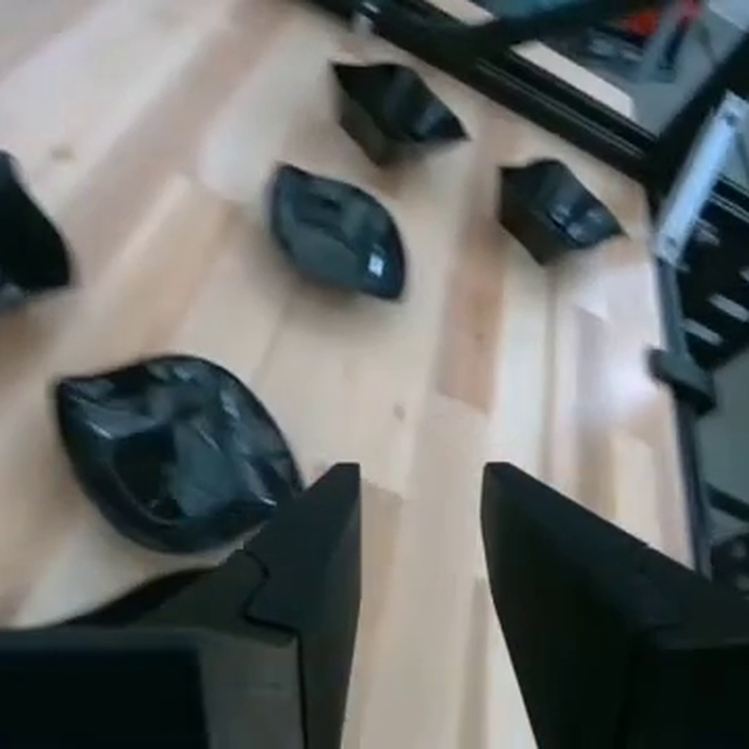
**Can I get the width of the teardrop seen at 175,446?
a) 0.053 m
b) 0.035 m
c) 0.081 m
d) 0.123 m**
c) 0.081 m

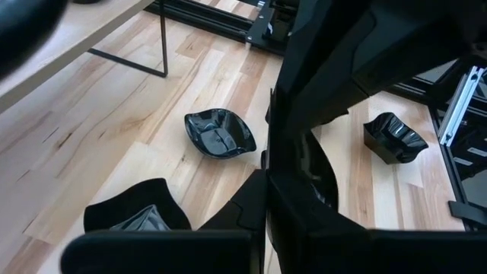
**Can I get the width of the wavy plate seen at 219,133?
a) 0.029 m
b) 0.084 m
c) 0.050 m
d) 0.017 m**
b) 0.084 m

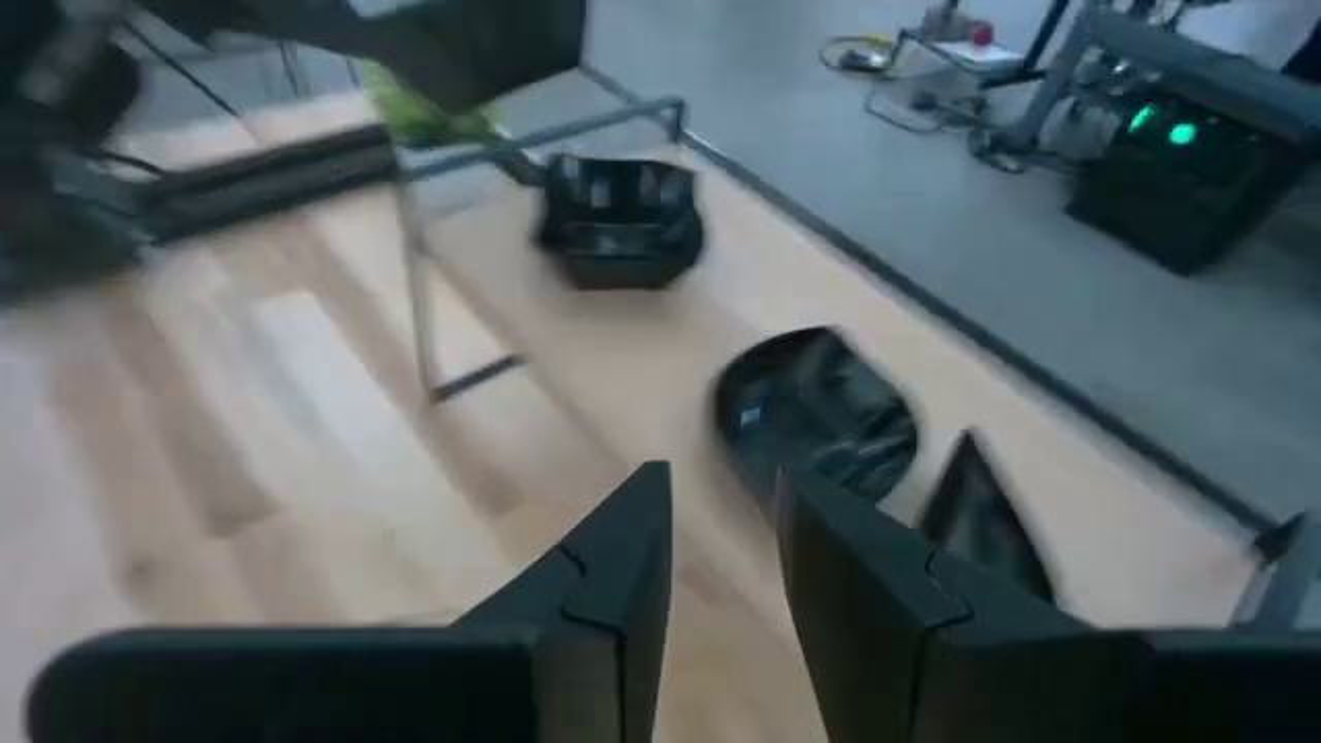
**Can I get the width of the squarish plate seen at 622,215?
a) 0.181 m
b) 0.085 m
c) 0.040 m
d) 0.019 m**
b) 0.085 m

